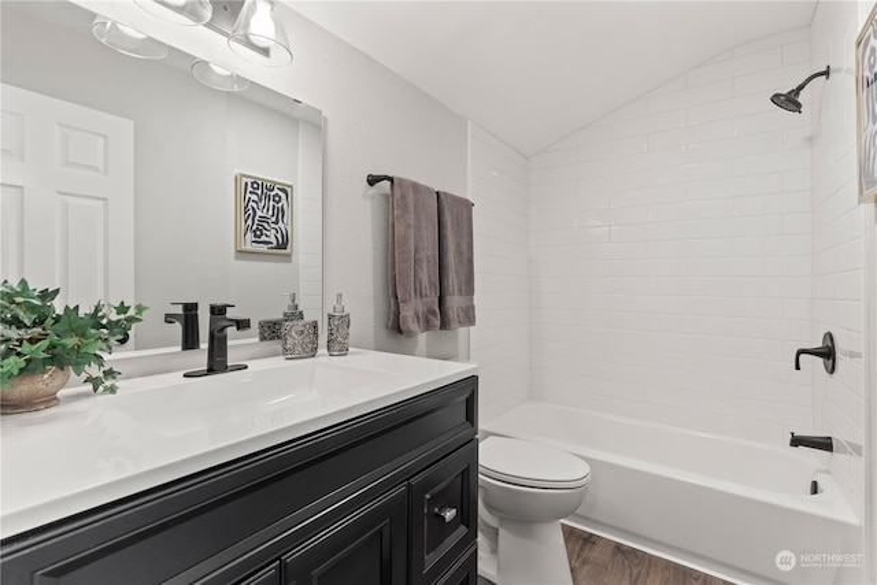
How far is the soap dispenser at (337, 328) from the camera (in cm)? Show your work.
Edges: (339, 293), (338, 355)
Real span ≈ 20.9 cm
Span in pixels = sqrt((339 - 338)^2 + (355 - 293)^2) = 62 px
Focal length ≈ 420 px
Depth = focal length * real span / span in pixels = 420 * 20.9 / 62 = 141.6 cm
